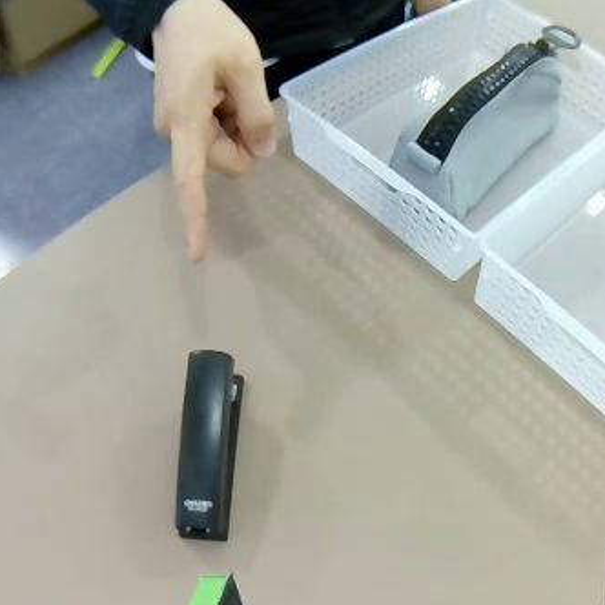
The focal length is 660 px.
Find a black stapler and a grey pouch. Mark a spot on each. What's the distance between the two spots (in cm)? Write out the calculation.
Black stapler: at (205, 445), depth ≈ 39.7 cm
Grey pouch: at (492, 110), depth ≈ 52.3 cm
Difference across the image ≈ 33.9 cm
Depth difference = 52.3 − 39.7 = 12.6 cm
Total distance = √(difference across the image² + depth difference²) = √(33.9² + 12.6²) = 36.2 cm
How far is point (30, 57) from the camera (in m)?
1.816
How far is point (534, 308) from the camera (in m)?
0.459
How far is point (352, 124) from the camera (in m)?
0.591
